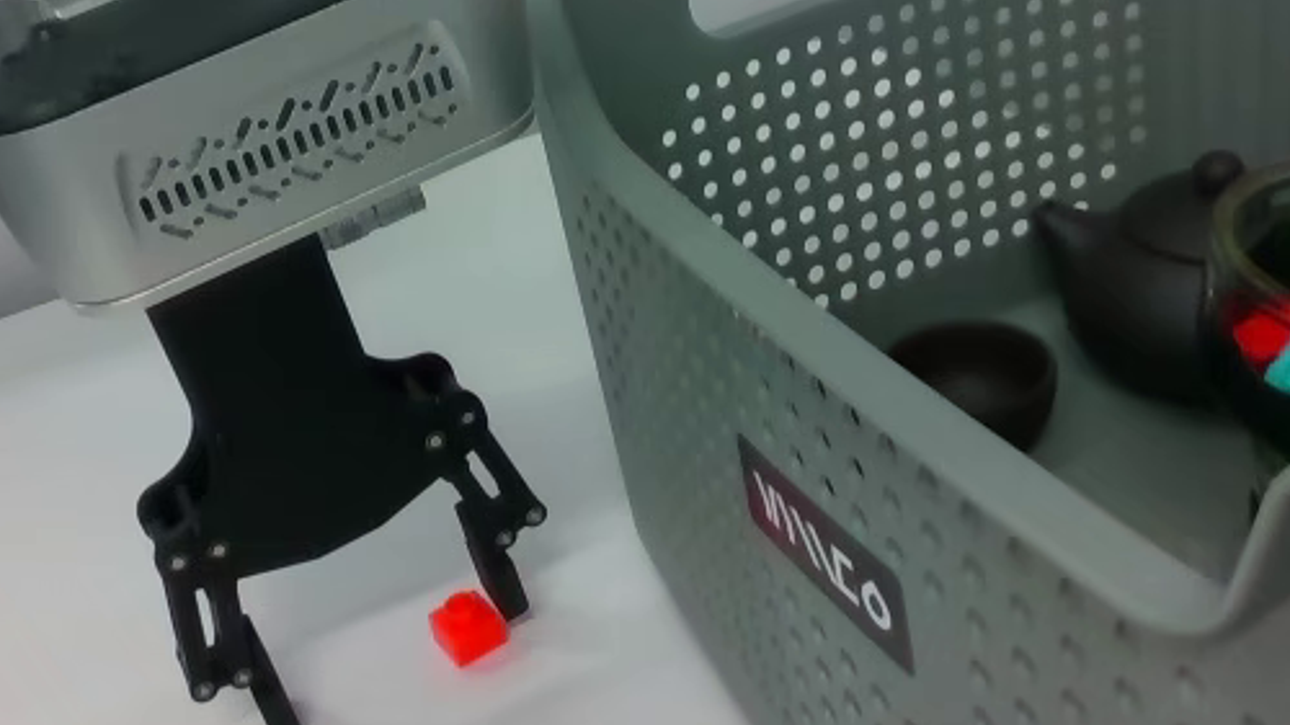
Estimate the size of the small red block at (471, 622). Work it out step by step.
Real size ≈ 1.8 cm
Edge pixels: (437, 644), (495, 609)
Size in the image = √((495 - 437)² + (644 - 609)²) = 68 px
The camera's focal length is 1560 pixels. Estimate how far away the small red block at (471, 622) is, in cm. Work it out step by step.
Distance = focal length · real size / size in the image = 1560 · 1.8 / 68 = 41.3 cm
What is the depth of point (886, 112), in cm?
46.3
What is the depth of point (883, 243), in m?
0.480
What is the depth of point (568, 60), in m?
0.329
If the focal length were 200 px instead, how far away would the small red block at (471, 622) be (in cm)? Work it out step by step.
Distance = focal length · real size / size in the image = 200 · 1.8 / 68 = 5.3 cm
